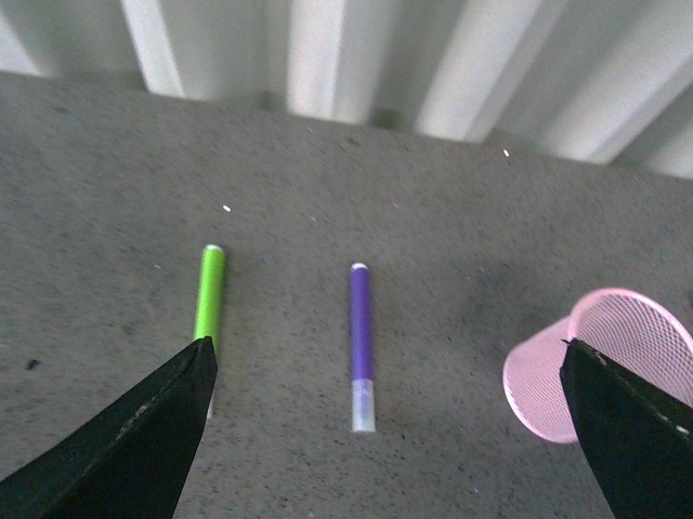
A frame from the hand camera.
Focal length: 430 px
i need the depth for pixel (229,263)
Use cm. Estimated at 35.6 centimetres.
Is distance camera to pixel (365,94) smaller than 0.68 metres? yes
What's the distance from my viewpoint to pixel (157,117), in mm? Estimated at 423 millimetres.
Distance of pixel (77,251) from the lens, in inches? It's 13.4 inches away.
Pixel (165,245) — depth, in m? 0.354 metres, roughly.
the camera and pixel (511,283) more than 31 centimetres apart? yes
